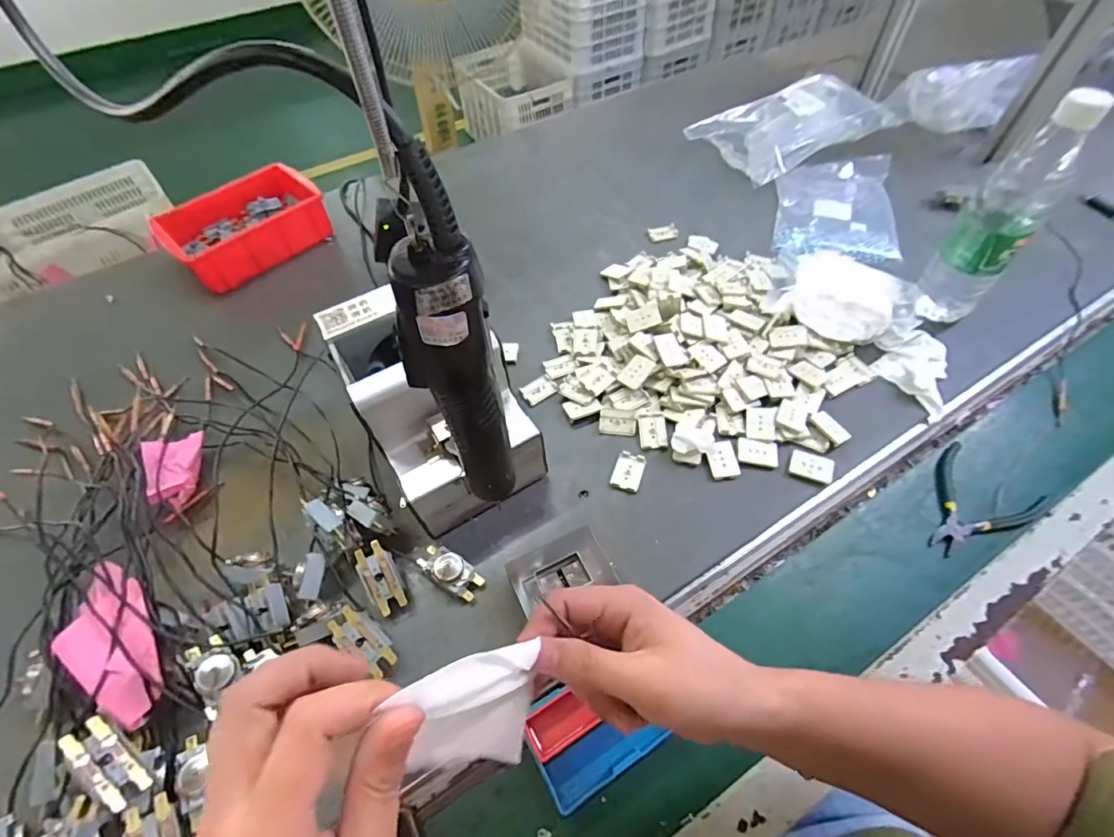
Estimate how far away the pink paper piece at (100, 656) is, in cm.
37.1
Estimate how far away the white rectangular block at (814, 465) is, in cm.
47.6
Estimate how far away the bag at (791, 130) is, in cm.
78.0
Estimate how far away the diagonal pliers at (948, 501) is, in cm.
48.5
